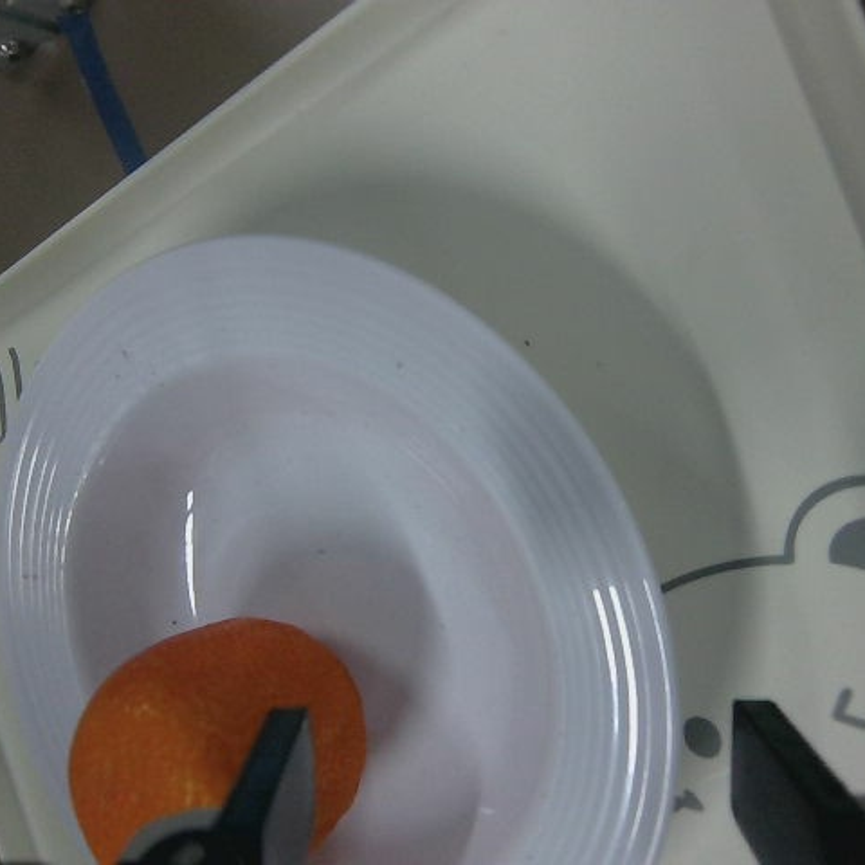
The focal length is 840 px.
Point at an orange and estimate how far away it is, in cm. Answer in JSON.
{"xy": [170, 728], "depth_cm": 21.1}
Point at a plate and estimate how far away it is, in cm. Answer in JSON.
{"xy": [269, 427], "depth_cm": 24.5}
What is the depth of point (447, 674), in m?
0.235
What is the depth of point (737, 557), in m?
0.205
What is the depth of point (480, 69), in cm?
21.4
